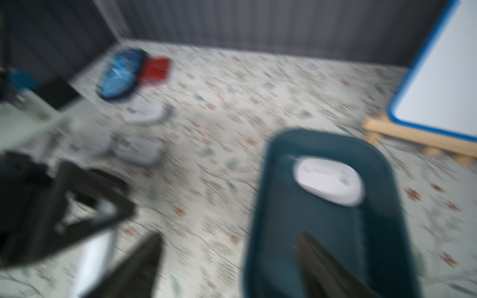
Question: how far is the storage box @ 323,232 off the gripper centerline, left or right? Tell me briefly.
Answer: 13.2 centimetres to the right to line up with the storage box @ 323,232.

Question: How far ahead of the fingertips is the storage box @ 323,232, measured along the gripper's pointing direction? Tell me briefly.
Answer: 10.3 centimetres.

